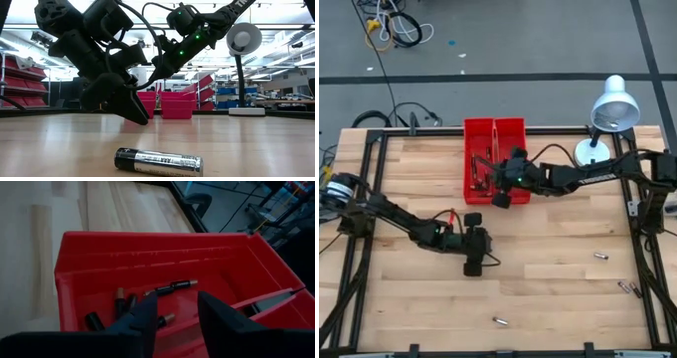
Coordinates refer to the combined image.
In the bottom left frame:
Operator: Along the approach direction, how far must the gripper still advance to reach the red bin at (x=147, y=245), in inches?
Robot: Roughly 3.4 inches ahead of the tips.
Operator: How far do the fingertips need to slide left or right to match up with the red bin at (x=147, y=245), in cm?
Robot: It's 2.4 centimeters to the left.
